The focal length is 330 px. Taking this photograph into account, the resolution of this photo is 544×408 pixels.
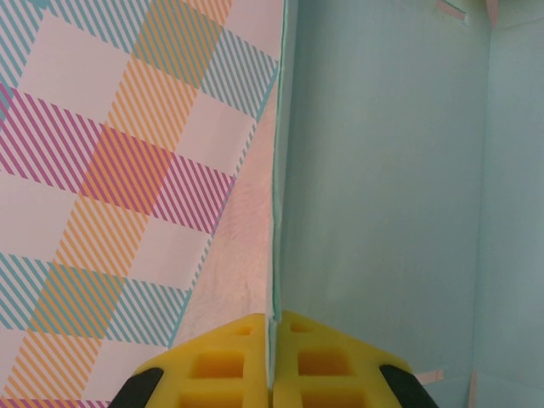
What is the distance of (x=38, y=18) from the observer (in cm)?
34.5

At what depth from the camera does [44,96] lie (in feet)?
1.179

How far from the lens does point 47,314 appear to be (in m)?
0.401

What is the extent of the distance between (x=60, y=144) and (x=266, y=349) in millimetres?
396

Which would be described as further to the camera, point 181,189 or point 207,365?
point 181,189

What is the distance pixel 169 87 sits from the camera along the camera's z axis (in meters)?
0.414

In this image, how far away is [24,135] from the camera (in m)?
0.358

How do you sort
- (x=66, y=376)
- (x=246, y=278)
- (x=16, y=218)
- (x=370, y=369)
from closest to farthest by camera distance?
1. (x=370, y=369)
2. (x=246, y=278)
3. (x=16, y=218)
4. (x=66, y=376)

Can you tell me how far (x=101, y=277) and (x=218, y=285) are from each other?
6.28 inches

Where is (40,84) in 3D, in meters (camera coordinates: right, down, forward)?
(-0.244, -0.130, 0.356)

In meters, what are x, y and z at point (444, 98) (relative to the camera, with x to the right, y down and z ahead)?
(0.067, -0.040, 0.125)

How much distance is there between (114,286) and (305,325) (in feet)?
1.355

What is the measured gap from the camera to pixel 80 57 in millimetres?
367

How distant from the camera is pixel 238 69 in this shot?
447 mm

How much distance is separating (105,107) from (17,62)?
90 millimetres

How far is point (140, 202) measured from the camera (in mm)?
425
